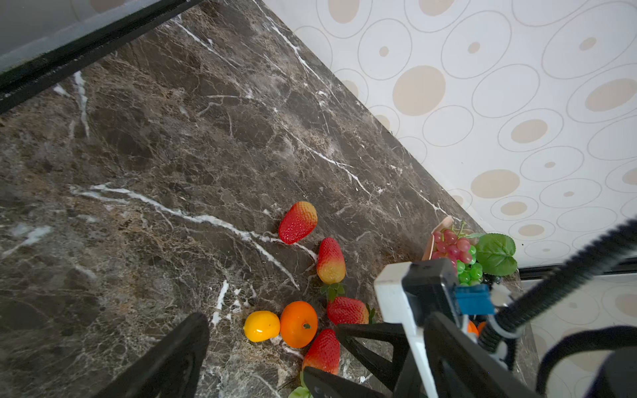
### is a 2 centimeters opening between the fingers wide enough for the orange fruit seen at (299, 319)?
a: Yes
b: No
b: No

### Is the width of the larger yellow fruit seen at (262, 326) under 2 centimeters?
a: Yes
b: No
b: No

